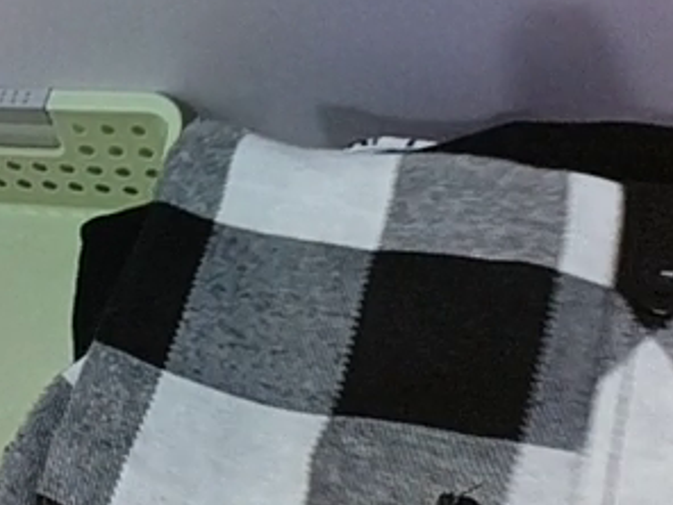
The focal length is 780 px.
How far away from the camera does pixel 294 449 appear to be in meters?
0.140

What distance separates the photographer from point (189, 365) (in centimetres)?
15.0

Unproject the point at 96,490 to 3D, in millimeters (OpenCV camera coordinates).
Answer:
(-43, 45, 136)

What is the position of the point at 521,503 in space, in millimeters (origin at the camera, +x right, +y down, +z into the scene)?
(32, 43, 127)

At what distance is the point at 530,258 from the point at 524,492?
0.167ft

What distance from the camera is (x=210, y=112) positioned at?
328mm

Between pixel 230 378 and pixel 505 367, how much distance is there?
0.171 ft

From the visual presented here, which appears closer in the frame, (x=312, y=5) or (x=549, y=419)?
(x=549, y=419)

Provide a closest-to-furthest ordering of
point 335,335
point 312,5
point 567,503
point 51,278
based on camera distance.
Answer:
point 567,503, point 335,335, point 312,5, point 51,278

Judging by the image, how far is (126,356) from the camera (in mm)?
151

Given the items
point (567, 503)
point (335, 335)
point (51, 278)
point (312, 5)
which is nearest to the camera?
point (567, 503)

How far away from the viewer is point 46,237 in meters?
0.381

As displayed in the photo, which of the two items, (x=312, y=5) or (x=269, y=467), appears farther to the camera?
(x=312, y=5)

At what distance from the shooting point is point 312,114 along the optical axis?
325 mm

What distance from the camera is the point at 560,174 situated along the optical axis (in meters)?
0.174

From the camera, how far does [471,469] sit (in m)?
0.132

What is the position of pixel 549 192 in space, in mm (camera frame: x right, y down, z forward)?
(48, -13, 170)

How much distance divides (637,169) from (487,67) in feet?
0.368

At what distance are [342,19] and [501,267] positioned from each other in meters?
0.150

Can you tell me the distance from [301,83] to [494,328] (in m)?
0.184

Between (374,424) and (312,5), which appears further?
(312,5)

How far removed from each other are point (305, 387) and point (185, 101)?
0.206m

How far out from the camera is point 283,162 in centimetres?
17.7
